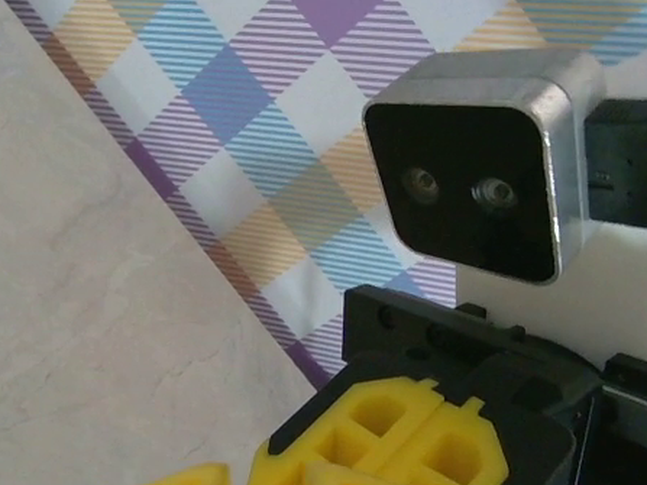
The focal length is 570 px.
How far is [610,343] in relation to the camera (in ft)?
0.46

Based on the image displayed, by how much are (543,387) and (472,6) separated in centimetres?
58.8

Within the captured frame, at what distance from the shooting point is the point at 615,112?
0.11m

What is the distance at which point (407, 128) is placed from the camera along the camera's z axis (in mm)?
119

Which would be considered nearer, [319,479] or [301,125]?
[319,479]

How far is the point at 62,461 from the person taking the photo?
1.217 feet

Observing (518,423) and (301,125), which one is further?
(301,125)

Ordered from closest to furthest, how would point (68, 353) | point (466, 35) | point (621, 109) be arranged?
point (621, 109), point (68, 353), point (466, 35)

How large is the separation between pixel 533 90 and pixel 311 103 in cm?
60.6

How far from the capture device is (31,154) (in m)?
0.53

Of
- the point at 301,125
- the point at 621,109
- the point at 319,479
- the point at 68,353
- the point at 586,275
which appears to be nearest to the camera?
the point at 319,479

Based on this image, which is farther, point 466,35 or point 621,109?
point 466,35

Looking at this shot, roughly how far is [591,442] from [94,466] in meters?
0.36

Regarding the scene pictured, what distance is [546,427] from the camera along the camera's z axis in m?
0.11

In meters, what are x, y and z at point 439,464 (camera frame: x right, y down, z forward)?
(0.023, 0.044, 0.113)

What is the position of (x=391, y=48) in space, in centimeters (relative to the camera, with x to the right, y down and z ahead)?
(7.4, -21.5, 65.7)

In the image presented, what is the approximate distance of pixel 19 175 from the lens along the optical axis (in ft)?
1.65

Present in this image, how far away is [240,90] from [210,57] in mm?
55

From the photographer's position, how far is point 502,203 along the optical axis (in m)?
0.12

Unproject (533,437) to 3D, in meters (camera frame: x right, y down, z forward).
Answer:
(0.040, 0.037, 0.110)

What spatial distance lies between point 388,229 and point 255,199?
0.17 meters

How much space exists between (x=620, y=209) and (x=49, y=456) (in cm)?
38.2

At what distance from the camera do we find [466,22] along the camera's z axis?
2.082ft
